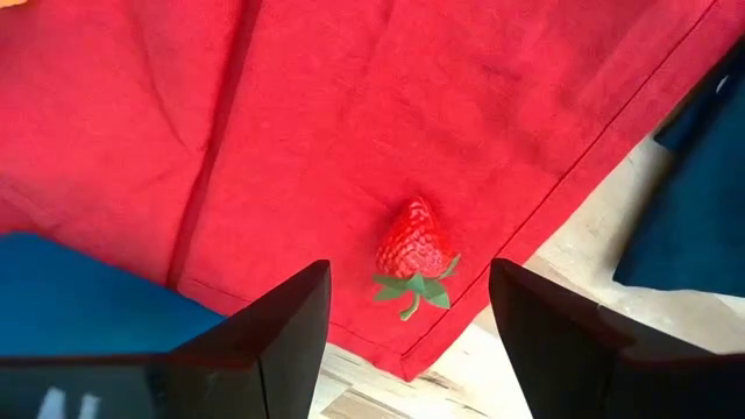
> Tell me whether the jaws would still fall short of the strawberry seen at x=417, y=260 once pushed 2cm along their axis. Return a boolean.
True
